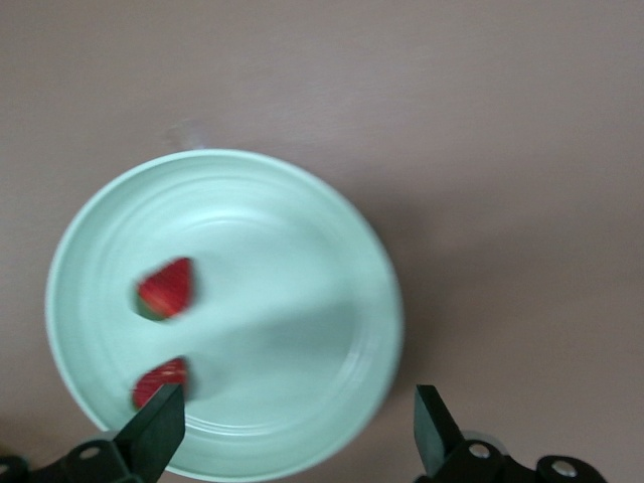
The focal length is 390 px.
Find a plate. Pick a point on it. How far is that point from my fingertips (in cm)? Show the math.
Where the fingertips would meet: at (300, 393), depth: about 16.4 cm
Plate: at (303, 273), depth: about 23.0 cm
Ahead = object depth - fingertip depth = 23.0 - 16.4 = 6.6 cm
Right of the fingertips: about -0.2 cm
Down from the fingertips: about -4.6 cm
Total distance = sqrt(ahead^2 + right^2 + down^2) = sqrt(6.6^2 + (-0.2)^2 + (-4.6)^2) = 8.0 cm
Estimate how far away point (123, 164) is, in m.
0.228
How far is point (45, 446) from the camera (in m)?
0.263
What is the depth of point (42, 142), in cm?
22.6
